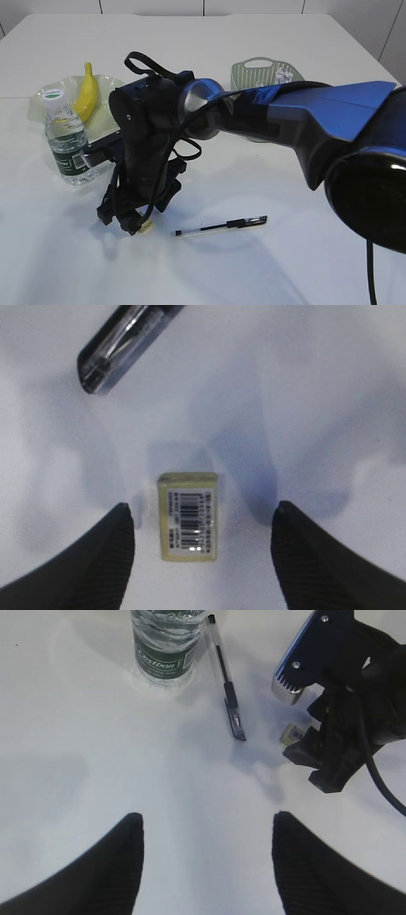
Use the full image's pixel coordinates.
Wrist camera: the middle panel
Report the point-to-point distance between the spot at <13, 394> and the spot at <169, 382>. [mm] 60
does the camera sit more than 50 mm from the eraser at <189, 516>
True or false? true
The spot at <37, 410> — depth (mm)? 121
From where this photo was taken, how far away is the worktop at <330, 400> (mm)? 113
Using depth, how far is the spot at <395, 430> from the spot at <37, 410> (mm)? 134
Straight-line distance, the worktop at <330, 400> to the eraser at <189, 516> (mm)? 66
